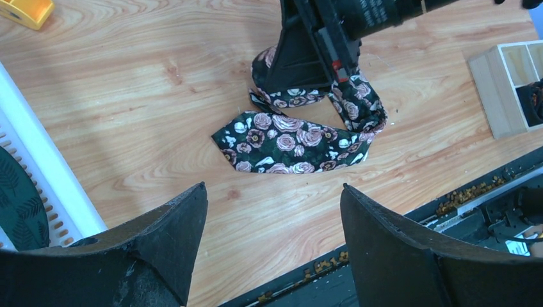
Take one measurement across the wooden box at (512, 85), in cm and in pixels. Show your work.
Actual span ≈ 15.8 cm
Edge pixels: (503, 44), (524, 132)
Span in the image = √((524 - 503)² + (132 - 44)²) = 90 px
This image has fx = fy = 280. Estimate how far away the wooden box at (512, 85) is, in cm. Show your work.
Distance from the camera = focal length × actual span / span in the image = 280 × 15.8 / 90 = 49.2 cm
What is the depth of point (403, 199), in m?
0.423
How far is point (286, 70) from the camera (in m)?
0.264
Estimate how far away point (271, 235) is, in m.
0.350
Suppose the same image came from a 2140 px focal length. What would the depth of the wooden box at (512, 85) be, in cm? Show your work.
Distance from the camera = focal length × actual span / span in the image = 2140 × 15.8 / 90 = 375.7 cm
